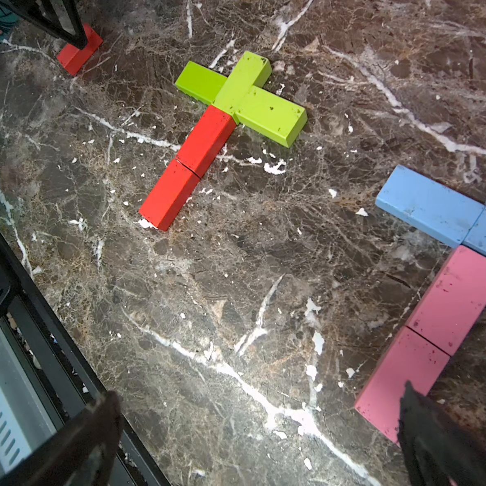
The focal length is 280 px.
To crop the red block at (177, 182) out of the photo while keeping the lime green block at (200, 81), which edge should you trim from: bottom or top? bottom
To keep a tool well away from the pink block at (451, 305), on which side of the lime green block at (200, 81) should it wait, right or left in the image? left
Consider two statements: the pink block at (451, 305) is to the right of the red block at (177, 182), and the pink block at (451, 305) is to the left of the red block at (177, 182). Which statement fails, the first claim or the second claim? the second claim
